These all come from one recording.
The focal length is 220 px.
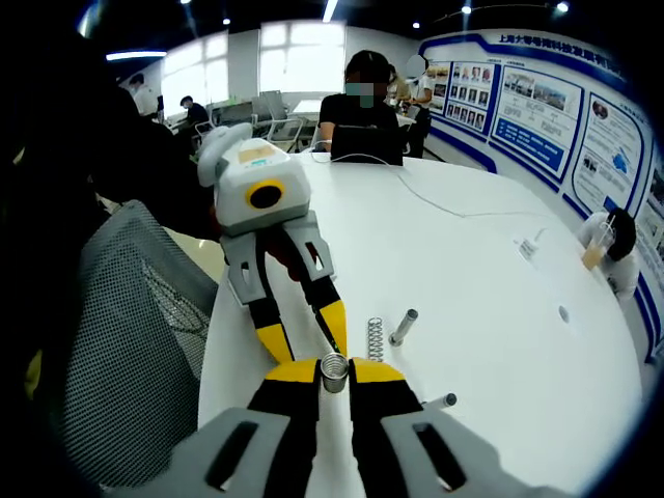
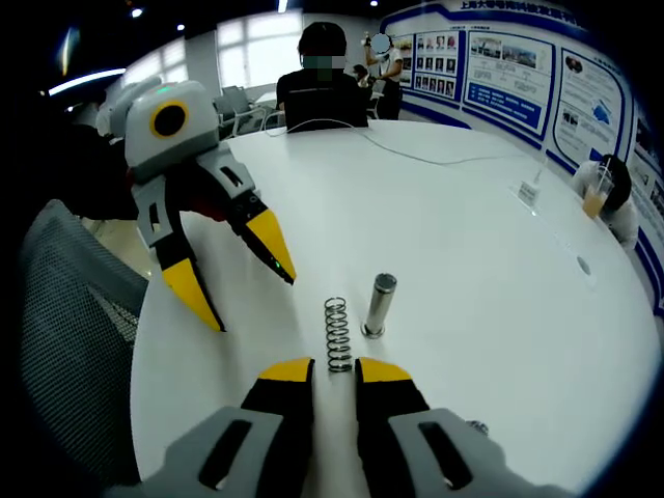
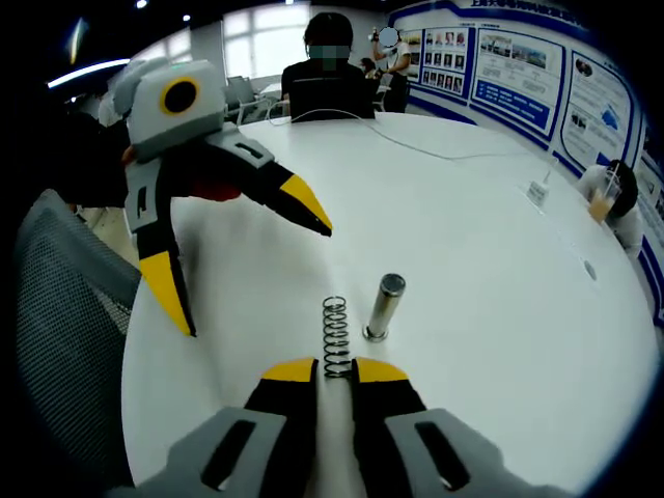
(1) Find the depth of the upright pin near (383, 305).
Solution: 9.9 cm.
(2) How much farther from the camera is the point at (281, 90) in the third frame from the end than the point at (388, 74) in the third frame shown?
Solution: 175.6 cm.
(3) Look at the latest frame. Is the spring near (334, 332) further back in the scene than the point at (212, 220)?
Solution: No.
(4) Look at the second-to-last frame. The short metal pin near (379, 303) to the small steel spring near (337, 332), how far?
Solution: 5.0 cm.
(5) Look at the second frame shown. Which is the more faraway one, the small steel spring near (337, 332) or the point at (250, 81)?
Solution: The point at (250, 81).
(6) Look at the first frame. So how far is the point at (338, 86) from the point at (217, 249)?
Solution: 405.6 cm.
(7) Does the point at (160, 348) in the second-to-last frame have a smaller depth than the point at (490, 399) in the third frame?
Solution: No.
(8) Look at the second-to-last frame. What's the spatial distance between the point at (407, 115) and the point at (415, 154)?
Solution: 371.5 cm.
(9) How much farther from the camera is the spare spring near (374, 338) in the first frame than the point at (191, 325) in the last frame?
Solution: 13.7 cm.
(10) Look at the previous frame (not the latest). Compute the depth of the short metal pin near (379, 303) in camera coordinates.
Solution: 11.3 cm.
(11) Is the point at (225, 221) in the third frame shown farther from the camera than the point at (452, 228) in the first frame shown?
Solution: No.
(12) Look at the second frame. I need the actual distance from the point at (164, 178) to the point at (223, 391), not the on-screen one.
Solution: 16.0 cm.
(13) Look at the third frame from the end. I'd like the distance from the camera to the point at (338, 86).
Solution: 346.9 cm.
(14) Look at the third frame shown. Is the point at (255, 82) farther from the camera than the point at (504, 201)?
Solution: Yes.
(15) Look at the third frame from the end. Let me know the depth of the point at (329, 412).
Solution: 16.7 cm.
